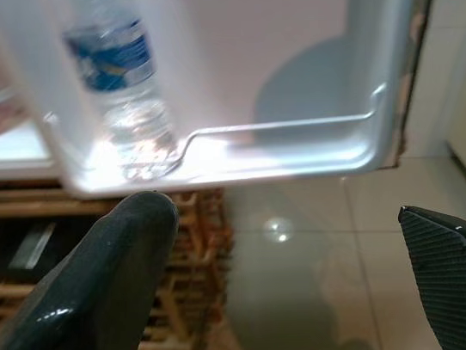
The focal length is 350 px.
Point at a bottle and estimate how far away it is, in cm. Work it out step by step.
Location: (102, 28)
Edge pixels: (83, 84), (150, 57)
Size in the image = sqrt((150 - 83)^2 + (84 - 57)^2) = 72 px
Real size: about 5.5 cm
Depth = focal length * real size / size in the image = 350 * 5.5 / 72 = 26.7 cm
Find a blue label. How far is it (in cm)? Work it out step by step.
Location: (113, 59)
Edge pixels: (77, 64), (147, 47)
Size in the image = sqrt((147 - 77)^2 + (64 - 47)^2) = 72 px
Real size: about 5.3 cm
Depth = focal length * real size / size in the image = 350 * 5.3 / 72 = 25.8 cm
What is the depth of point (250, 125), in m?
0.344
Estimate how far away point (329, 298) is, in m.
0.926
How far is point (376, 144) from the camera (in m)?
0.319
